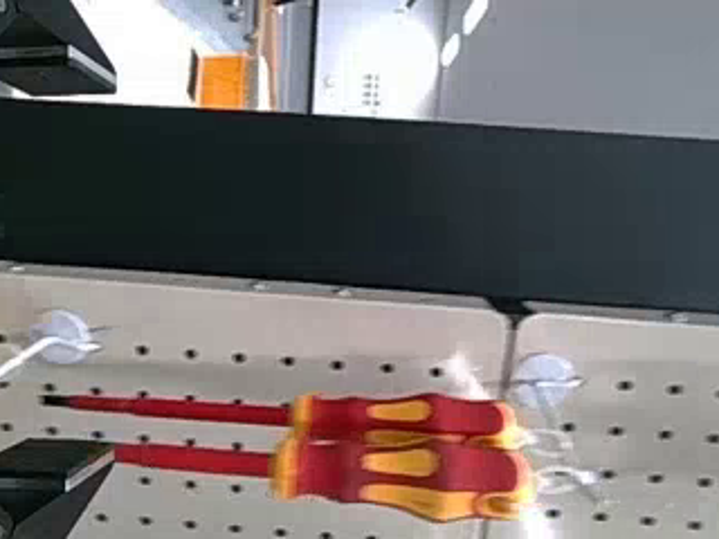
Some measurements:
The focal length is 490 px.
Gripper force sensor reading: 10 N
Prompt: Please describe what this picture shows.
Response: Two red tools with red-and-yellow handles lie horizontally across the view in front of a pale perforated board, with a wide black bar above them and dark gripper fingers at the left edge.

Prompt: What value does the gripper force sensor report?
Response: The gripper force sensor reports 10 N.

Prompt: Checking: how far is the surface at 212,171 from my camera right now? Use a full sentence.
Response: Measured from the camera, the surface at 212,171 is 302 millimetres away.

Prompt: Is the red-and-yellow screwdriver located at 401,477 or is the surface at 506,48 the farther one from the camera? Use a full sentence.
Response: Seen from the camera, of the red-and-yellow screwdriver located at 401,477 and the surface at 506,48 the further one is the surface at 506,48.

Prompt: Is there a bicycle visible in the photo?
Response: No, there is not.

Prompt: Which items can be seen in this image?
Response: Screwdrivers, perforated board, hooks, black bar, gripper fingers

